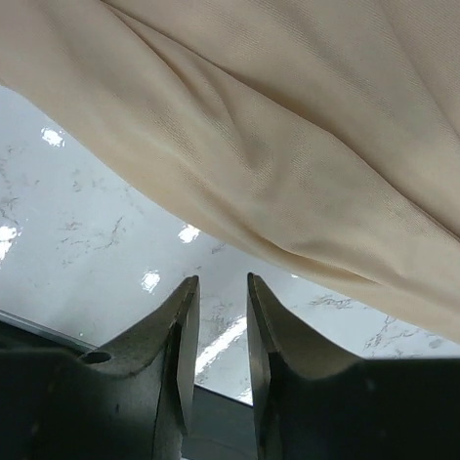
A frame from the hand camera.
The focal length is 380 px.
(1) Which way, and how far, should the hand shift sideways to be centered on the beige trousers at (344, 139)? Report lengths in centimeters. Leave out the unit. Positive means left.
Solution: -7
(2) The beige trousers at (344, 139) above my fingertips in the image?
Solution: yes
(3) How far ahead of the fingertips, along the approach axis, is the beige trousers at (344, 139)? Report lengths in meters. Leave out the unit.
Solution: 0.11
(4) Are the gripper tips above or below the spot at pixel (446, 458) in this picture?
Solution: above
